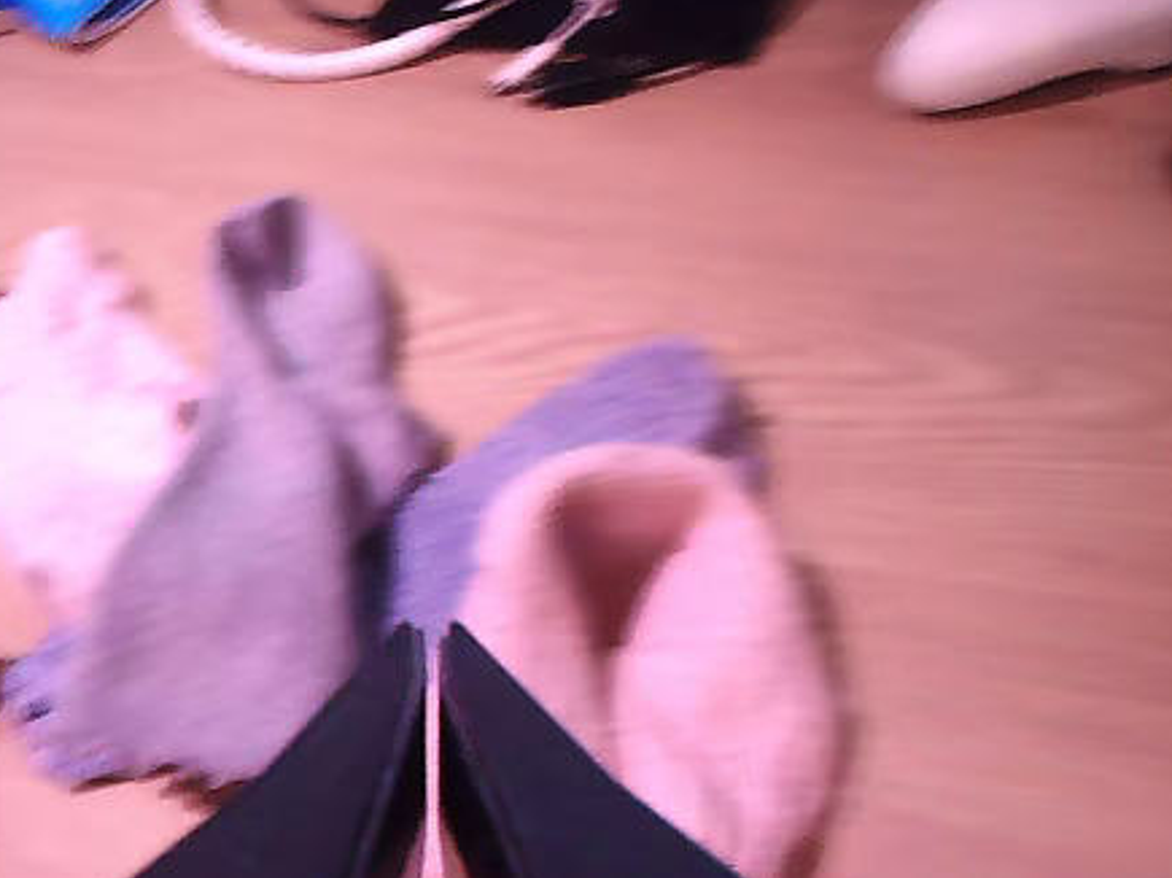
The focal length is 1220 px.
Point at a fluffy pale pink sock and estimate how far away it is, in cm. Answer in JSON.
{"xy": [637, 593], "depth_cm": 31.1}
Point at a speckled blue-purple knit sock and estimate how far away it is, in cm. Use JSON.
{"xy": [658, 391], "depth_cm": 35.5}
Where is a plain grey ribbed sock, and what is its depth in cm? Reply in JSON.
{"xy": [216, 639], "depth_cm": 30.5}
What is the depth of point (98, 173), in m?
0.542
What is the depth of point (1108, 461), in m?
0.333
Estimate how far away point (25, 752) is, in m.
0.351
